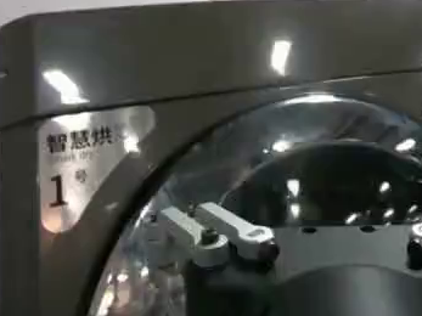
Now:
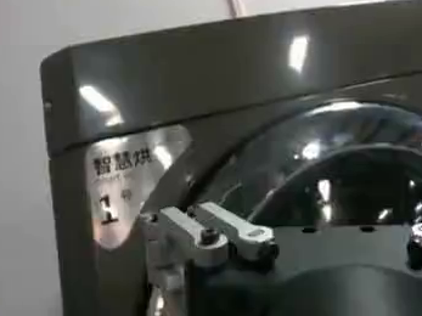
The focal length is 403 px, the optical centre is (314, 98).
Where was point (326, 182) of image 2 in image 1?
[295, 176]
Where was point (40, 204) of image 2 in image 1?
out of view
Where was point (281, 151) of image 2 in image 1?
[251, 141]
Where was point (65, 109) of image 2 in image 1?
[21, 81]
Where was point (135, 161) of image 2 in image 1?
[93, 140]
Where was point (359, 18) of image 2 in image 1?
[342, 13]
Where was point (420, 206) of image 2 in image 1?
[391, 207]
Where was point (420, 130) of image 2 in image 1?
[397, 130]
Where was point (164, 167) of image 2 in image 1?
[125, 149]
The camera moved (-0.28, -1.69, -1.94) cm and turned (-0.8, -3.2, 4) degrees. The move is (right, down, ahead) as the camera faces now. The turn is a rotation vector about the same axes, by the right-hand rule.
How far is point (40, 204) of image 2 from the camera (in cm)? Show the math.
In image 1: out of view, so can't triangulate
Estimated depth ~ 102.1 cm
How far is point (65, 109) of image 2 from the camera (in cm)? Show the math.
In image 1: (21, 81)
Lens distortion: too large to triangulate
Estimated depth ~ 47.5 cm
